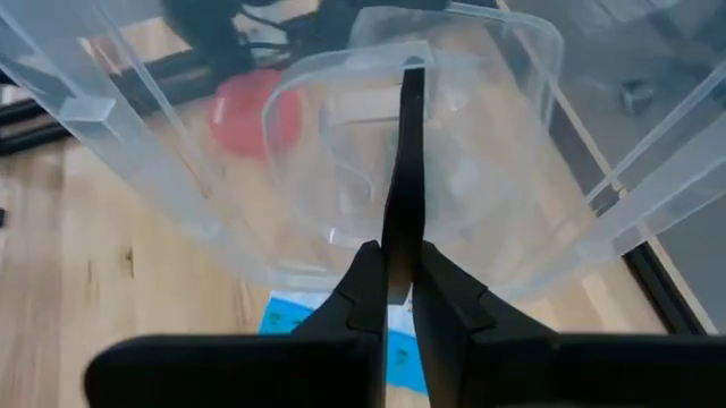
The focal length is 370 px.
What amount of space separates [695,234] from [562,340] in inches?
19.45

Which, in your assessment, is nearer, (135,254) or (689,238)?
(689,238)

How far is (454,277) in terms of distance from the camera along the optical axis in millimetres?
83

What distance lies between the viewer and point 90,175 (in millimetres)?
503

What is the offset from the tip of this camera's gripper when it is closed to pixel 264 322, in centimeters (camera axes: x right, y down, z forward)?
(-10.9, 10.4, 26.5)

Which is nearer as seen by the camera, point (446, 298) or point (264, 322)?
point (446, 298)

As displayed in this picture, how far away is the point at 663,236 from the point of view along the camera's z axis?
0.397 meters

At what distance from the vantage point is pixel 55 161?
516mm

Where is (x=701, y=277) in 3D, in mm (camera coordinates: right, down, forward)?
(353, 77, 379)

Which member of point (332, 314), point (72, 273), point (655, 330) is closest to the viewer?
point (332, 314)

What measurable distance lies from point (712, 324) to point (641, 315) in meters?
0.060

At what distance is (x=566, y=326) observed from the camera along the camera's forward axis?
379 millimetres

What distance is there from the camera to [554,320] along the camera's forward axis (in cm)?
38.2

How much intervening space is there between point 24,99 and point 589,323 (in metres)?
0.798

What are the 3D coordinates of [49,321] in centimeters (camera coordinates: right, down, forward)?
(-36.9, 14.0, 43.1)

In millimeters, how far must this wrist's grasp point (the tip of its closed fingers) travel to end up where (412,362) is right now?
278

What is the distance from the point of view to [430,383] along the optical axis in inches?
3.34

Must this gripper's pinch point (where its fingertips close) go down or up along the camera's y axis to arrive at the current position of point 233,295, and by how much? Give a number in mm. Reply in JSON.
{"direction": "down", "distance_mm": 88}

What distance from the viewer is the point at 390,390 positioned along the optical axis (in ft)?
1.216

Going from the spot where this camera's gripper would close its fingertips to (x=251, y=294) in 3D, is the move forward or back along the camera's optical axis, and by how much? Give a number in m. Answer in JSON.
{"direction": "forward", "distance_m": 0.313}

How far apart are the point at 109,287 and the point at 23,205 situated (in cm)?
19.1

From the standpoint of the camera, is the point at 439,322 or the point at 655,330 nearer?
the point at 439,322

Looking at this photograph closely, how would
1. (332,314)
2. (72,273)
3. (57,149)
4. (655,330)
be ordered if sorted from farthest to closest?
(57,149)
(72,273)
(655,330)
(332,314)

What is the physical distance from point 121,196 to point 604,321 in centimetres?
59.4

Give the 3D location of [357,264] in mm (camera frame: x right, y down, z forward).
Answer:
(-1, 15, 90)

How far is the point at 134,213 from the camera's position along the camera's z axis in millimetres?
474
